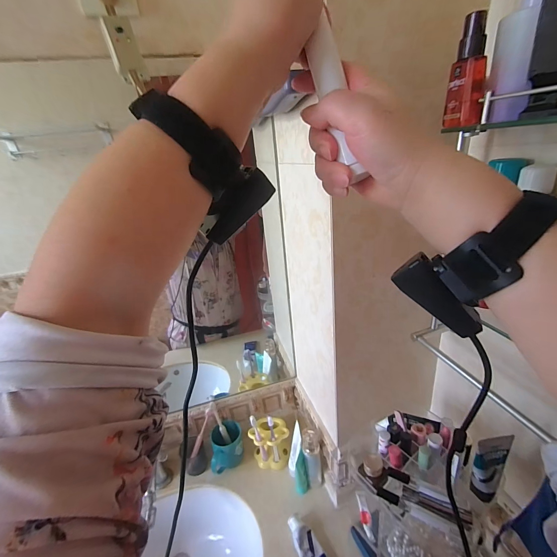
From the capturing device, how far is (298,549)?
620mm

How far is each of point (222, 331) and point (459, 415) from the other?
1033 millimetres

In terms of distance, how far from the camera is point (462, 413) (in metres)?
0.612

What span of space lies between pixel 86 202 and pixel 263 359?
0.967 meters

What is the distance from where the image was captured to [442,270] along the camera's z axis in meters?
0.212

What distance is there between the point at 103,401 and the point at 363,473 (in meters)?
0.485

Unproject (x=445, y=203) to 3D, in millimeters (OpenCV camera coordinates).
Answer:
(103, -46, 180)

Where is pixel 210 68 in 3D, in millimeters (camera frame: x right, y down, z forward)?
(-40, -126, 173)

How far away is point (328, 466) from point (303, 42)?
84.5cm

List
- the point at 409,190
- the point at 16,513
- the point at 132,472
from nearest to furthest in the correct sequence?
the point at 16,513 < the point at 132,472 < the point at 409,190

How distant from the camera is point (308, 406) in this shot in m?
0.791

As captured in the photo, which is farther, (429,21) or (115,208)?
(429,21)

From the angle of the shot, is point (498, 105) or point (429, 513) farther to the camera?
point (429, 513)

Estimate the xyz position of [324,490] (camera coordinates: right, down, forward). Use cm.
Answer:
(12.0, 55.3, 75.4)

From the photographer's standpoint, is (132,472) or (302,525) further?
(302,525)

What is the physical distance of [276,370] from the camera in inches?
42.83

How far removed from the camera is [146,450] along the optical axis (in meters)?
0.188

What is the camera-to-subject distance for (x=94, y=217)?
0.158 m

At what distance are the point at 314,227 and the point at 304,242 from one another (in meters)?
0.069

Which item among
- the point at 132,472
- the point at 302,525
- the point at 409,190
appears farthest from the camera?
the point at 302,525

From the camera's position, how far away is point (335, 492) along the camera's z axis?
28.20 inches

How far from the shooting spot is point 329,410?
66.5cm

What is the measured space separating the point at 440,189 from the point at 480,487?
0.504m
